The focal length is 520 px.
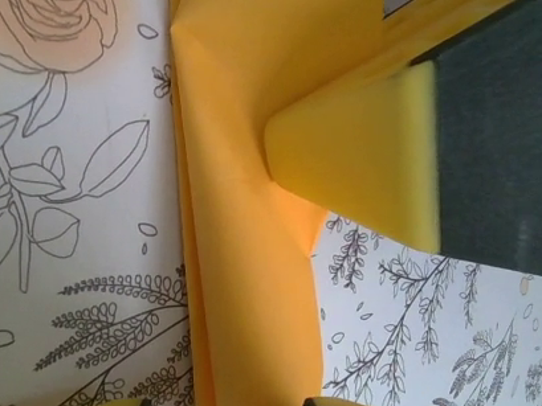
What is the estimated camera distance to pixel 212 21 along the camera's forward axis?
4.30 inches

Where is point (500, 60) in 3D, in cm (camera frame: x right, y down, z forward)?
(3.6, -2.3, 8.7)

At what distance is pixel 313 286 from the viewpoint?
0.431 ft

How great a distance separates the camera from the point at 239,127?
0.114m

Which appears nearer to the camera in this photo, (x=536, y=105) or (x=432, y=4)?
(x=536, y=105)

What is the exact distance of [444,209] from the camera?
0.095 meters

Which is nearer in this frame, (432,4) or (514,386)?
(432,4)

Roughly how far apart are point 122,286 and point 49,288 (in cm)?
1.5

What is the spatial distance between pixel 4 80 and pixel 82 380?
0.055m

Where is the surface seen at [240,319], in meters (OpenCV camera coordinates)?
(-0.007, 0.025, 0.110)

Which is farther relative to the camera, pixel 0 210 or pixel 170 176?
pixel 170 176

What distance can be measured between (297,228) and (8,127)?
6.7 cm

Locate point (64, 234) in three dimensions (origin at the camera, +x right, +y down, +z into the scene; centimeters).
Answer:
(-3.8, 0.6, 9.1)

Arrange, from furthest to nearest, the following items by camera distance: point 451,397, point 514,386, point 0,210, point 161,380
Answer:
point 514,386 → point 451,397 → point 161,380 → point 0,210

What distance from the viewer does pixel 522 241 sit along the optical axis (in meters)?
0.098

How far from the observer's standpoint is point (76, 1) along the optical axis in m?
0.095

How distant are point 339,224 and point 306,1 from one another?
6.2cm

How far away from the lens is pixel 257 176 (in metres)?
0.116

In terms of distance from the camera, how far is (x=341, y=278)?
0.481ft

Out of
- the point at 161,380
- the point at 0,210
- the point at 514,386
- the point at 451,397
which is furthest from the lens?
the point at 514,386

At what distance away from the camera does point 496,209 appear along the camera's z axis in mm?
95

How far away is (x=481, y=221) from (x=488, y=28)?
0.107 ft
